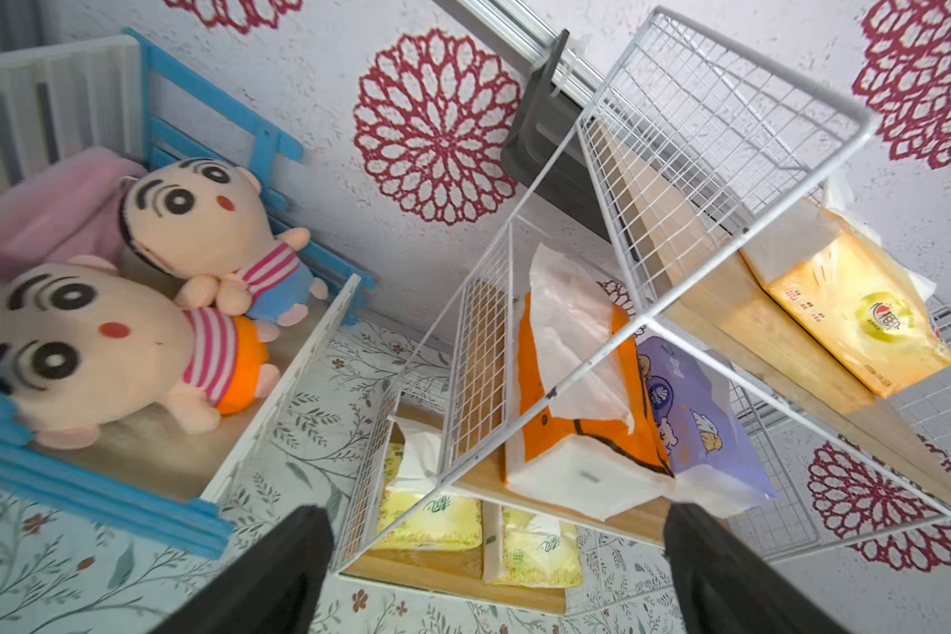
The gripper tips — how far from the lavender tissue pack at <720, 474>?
About 274mm from the lavender tissue pack at <720, 474>.
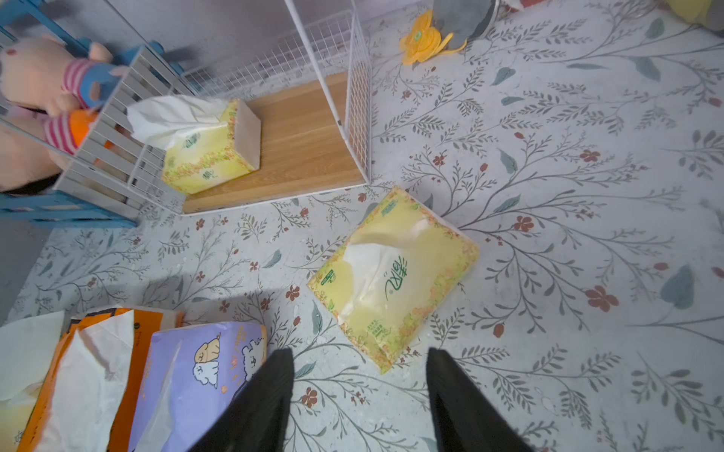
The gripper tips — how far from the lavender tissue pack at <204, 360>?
About 189mm from the lavender tissue pack at <204, 360>.
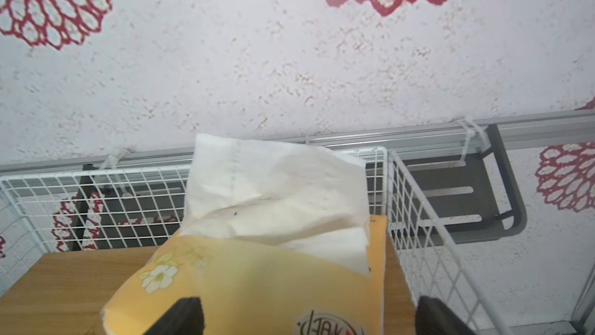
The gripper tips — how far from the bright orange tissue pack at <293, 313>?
About 23mm from the bright orange tissue pack at <293, 313>.
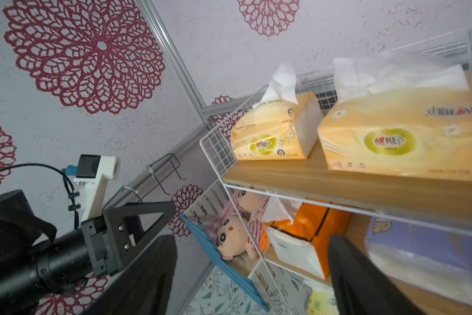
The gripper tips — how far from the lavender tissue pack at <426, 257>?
About 243mm from the lavender tissue pack at <426, 257>.
